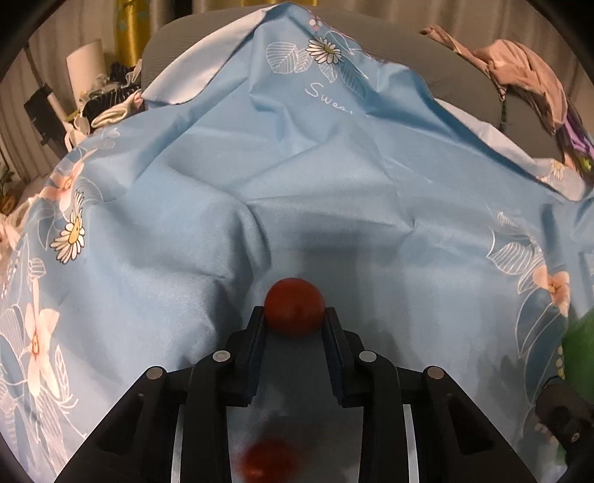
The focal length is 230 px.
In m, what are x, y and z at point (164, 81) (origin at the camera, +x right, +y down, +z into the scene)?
(-0.233, -0.308, 0.267)

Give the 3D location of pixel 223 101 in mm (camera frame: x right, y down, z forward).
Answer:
(-99, -210, 252)

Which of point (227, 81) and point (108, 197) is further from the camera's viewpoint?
point (227, 81)

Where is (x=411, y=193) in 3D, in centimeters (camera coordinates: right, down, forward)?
(10.1, -5.4, 17.7)

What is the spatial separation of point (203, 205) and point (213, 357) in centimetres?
8.6

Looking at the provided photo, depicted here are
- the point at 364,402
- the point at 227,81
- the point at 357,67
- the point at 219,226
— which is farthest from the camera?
the point at 227,81

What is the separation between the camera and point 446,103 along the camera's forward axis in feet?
0.859

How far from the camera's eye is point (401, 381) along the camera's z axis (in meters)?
0.065

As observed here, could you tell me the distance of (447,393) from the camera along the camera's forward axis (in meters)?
0.051

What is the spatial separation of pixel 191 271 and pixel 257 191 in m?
0.076

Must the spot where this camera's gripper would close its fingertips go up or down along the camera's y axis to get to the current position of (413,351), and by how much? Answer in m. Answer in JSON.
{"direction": "down", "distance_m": 0.024}

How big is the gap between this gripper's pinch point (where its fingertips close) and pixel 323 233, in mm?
51

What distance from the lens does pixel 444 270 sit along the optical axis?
14.2 centimetres

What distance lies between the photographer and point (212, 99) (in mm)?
247

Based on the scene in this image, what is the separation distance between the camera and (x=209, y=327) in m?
0.089

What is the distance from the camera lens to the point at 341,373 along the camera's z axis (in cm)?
7.1

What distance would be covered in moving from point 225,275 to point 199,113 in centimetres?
24.5

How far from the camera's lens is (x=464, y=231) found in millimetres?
136

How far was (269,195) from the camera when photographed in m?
0.148

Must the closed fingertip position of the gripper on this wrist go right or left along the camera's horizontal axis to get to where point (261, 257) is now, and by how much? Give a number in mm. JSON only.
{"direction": "left", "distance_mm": 20}

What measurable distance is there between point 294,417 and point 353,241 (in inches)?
4.19

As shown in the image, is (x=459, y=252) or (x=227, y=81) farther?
(x=227, y=81)

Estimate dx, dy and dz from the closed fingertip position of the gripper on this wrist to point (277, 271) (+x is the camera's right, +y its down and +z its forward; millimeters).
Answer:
(-11, -25, 9)

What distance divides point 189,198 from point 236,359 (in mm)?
100

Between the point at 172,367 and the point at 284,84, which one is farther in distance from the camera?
the point at 284,84

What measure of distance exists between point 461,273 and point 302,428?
15.1cm

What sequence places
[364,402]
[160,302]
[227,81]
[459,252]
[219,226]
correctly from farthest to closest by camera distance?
[227,81] > [459,252] > [219,226] > [160,302] > [364,402]
